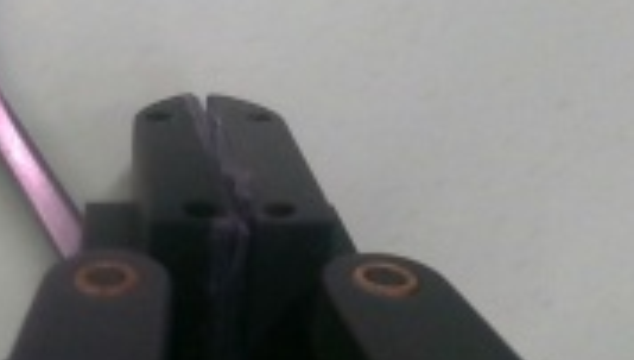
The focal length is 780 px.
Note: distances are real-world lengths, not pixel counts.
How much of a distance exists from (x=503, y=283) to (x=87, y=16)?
0.256ft

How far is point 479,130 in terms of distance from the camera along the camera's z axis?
5.29 inches

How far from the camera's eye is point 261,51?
12.0cm

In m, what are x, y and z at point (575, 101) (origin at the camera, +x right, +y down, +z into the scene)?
(0.042, -0.013, 0.143)

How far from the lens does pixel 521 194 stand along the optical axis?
5.36 inches

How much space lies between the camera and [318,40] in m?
0.124

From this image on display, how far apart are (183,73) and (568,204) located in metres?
0.068

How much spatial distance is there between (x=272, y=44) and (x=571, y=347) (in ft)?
0.230

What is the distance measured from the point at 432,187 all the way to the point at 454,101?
0.015 meters

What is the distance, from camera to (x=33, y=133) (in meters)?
0.104

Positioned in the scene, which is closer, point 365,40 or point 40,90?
point 40,90

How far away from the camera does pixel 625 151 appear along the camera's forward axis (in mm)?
146

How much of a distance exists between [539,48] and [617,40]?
0.052ft

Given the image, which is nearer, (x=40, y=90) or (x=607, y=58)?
(x=40, y=90)

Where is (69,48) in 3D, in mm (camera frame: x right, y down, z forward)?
(-35, -19, 108)

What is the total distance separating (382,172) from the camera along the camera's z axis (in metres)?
0.126

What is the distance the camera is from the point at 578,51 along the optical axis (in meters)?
0.144

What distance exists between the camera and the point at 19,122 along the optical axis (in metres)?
0.103

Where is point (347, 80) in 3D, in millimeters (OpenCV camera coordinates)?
(4, -15, 125)
